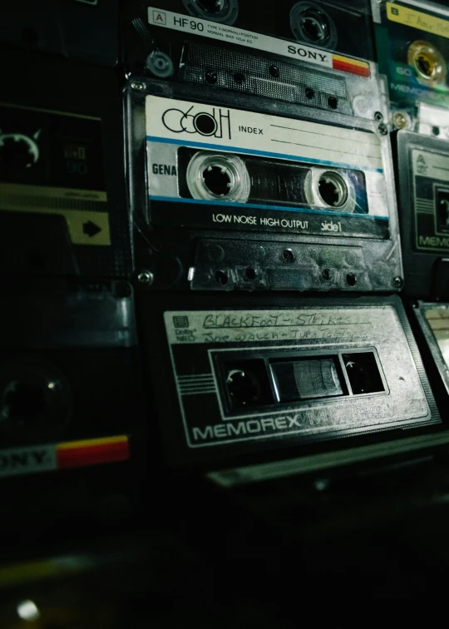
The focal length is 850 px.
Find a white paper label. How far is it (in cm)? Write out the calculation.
Location: (259, 134)
Edges: (146, 116), (381, 154)
Size in pixels = sqrt((381 - 146)**2 + (154 - 116)**2) = 238 px
Physical size ~ 8.8 cm
Depth = focal length * physical size / size in pixels = 850 * 8.8 / 238 = 31.4 cm
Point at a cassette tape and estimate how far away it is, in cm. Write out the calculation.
Location: (285, 378)
Edges: (153, 368), (430, 393)
Size in pixels = sqrt((430 - 153)**2 + (393 - 368)**2) = 278 px
Physical size ~ 9.4 cm
Depth = focal length * physical size / size in pixels = 850 * 9.4 / 278 = 28.7 cm
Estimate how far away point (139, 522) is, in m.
0.254
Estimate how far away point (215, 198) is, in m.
0.300
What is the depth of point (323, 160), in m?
0.325
